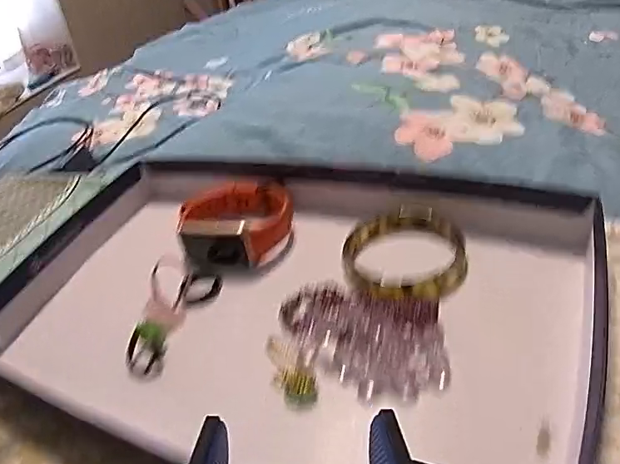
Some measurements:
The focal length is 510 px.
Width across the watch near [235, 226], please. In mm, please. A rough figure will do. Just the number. 62
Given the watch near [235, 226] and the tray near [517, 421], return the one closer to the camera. tray
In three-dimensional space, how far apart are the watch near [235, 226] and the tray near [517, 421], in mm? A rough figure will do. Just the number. 166
